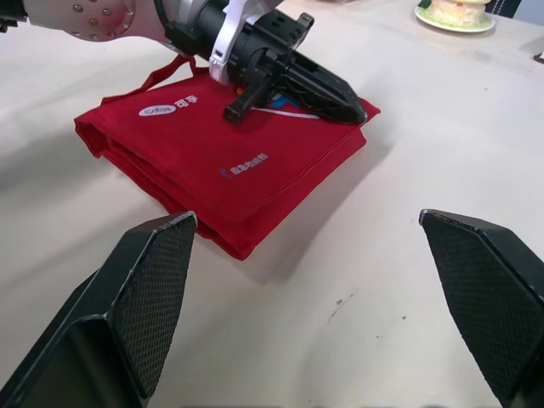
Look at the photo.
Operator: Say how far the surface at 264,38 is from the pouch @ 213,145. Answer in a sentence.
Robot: As the crow flies, the surface at 264,38 to the pouch @ 213,145 is 8.3 centimeters.
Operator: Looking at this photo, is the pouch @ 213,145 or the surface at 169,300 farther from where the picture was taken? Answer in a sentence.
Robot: Ranking the pouch @ 213,145 and the surface at 169,300 by depth, the farther comes out as the pouch @ 213,145.
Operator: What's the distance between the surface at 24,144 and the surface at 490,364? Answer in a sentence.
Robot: As the crow flies, the surface at 24,144 to the surface at 490,364 is 36.4 centimeters.
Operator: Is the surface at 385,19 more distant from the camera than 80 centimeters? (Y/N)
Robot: N
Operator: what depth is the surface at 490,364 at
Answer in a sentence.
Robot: The camera's distance to the surface at 490,364 comes out to 7.1 centimeters.
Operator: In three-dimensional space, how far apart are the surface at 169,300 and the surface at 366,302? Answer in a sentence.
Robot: The distance separating the surface at 169,300 and the surface at 366,302 is roughly 14.9 centimeters.
